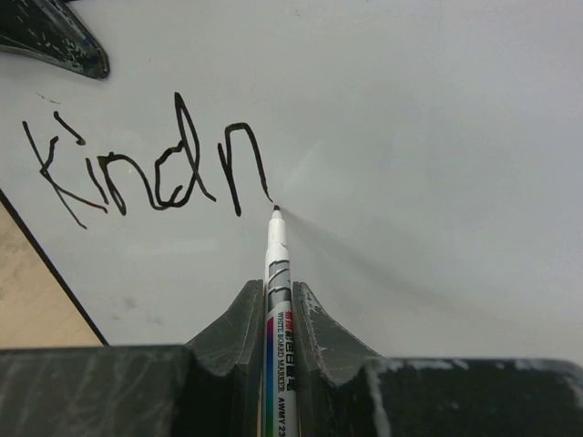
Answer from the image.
Pixel (284,327) and the white marker at pixel (276,264): which one is nearer to the camera? Answer: pixel (284,327)
Pixel (497,332) and pixel (442,104): which one is nearer to the camera? Answer: pixel (442,104)
Pixel (356,167) and pixel (265,19): which one is nearer to the camera? Answer: pixel (265,19)
